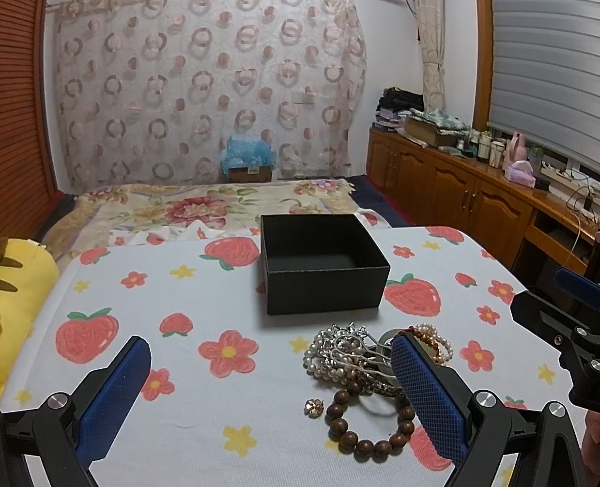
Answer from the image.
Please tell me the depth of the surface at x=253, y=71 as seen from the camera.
approximately 72.4 inches
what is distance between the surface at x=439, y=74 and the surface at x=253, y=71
approximately 54.2 inches
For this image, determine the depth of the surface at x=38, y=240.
approximately 29.8 inches
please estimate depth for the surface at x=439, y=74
approximately 70.2 inches
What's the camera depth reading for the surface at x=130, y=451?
approximately 6.1 inches
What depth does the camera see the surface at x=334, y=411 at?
approximately 8.0 inches
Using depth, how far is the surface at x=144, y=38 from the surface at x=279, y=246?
approximately 80.0 inches
